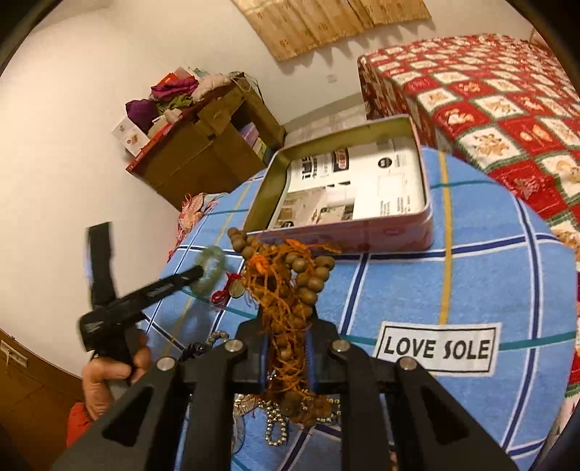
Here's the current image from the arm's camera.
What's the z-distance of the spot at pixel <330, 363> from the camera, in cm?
7.0 cm.

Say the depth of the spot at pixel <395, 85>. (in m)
0.433 m.

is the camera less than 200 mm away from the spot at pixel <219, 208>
No.

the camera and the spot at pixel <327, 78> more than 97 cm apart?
Yes.

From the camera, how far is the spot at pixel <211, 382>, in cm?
5.6 cm.

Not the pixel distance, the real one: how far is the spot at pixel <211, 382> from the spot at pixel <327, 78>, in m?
2.207 m.

